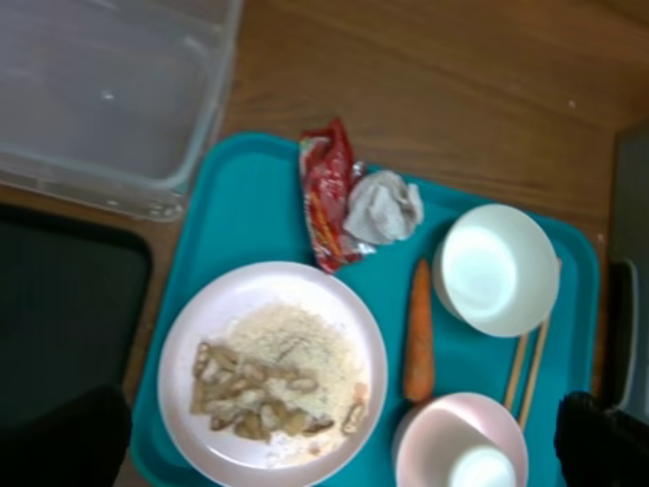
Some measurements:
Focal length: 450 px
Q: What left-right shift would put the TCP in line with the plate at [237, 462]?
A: 0.087 m left
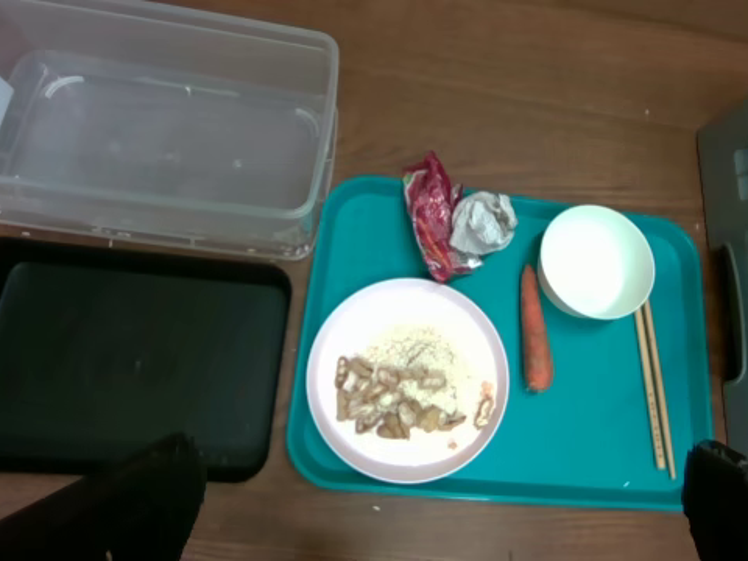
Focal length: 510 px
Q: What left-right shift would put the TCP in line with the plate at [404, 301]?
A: 0.041 m left
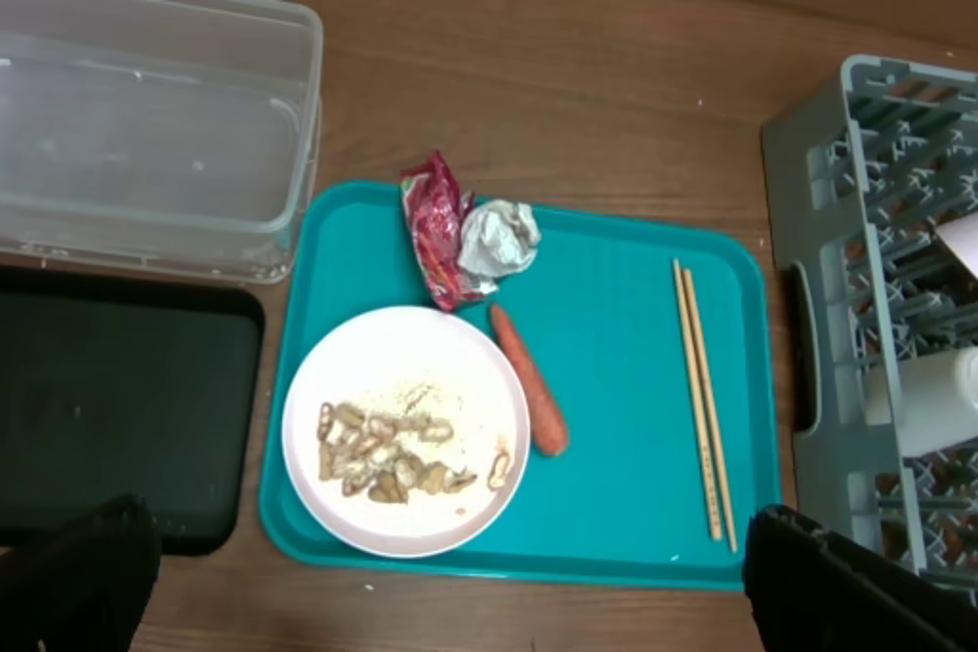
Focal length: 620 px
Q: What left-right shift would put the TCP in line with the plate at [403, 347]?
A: 0.041 m left
